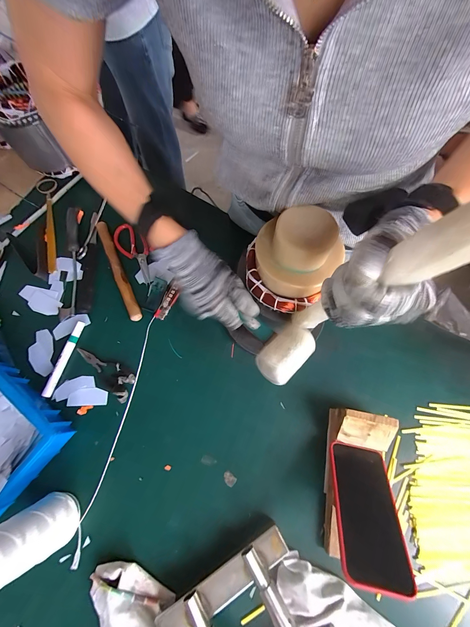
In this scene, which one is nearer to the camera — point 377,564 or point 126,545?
point 377,564

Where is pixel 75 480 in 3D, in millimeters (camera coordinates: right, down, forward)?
(-258, 271, 426)

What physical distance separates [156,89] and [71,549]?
44.10 inches

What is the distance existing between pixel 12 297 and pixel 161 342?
1.047 feet

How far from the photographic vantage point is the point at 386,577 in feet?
1.002

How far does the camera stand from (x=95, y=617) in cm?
36.8

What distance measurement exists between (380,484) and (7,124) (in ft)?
3.013

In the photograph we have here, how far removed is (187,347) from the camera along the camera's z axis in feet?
1.674

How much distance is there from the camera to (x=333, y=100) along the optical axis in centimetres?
17.6

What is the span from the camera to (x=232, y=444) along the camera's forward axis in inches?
17.41

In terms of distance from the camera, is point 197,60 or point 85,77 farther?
point 85,77

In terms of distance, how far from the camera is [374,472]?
0.392 m

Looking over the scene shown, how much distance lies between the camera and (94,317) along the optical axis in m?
0.521

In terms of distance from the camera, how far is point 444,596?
1.240ft

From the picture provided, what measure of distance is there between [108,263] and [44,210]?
8.61 inches

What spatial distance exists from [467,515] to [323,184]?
21.04 inches

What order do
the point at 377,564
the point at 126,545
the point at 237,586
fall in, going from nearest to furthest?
the point at 377,564 → the point at 237,586 → the point at 126,545

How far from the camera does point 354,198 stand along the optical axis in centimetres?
29.7

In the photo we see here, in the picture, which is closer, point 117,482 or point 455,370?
point 117,482

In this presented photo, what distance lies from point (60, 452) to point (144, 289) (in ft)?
1.029

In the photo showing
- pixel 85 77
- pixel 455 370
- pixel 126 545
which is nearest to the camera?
pixel 85 77

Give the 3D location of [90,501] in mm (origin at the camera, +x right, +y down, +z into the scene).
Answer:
(-229, 297, 415)

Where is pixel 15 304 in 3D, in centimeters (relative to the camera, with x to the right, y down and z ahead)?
(-44.0, -1.7, 52.8)
